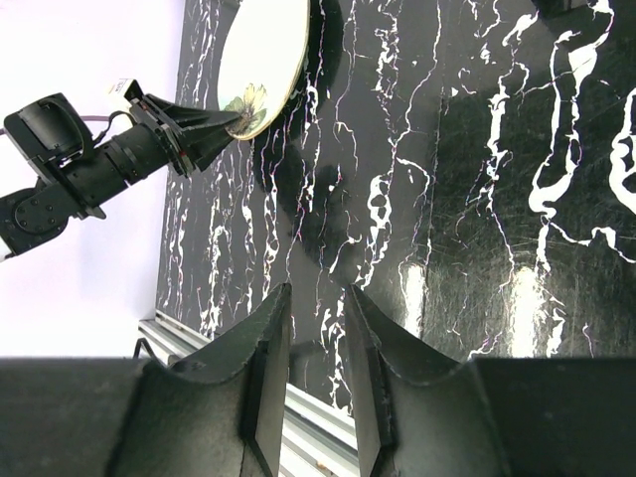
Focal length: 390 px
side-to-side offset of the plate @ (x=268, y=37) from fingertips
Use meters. It's 0.060 m left.
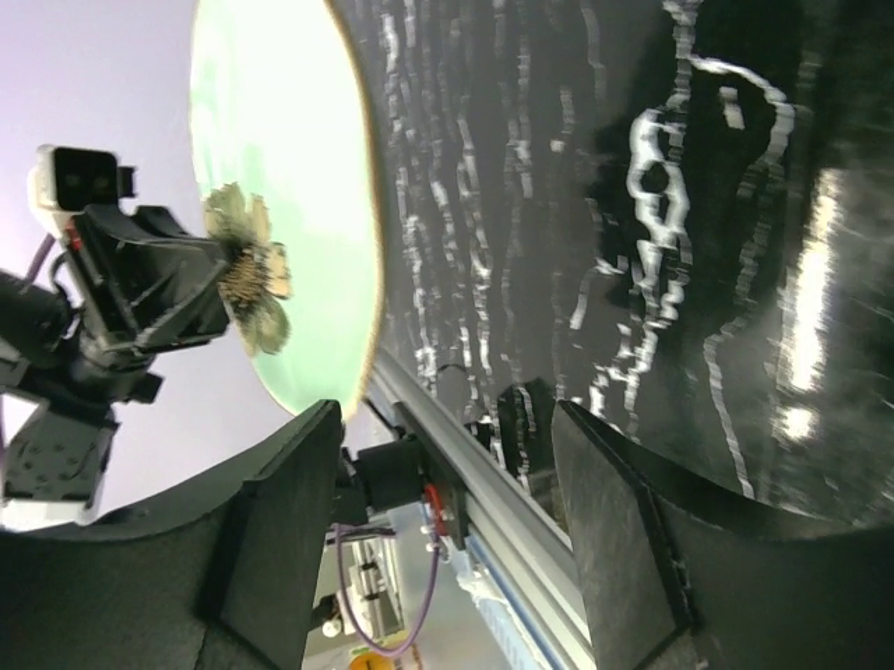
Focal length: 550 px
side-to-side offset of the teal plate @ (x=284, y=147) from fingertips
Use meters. It's 0.065 m left.
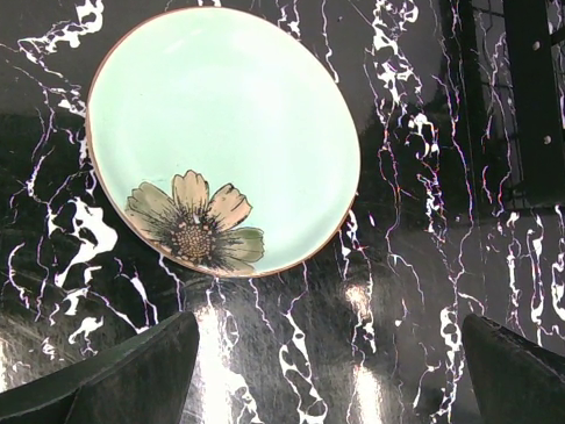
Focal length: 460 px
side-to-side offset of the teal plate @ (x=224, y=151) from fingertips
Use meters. It's 0.084 m left.
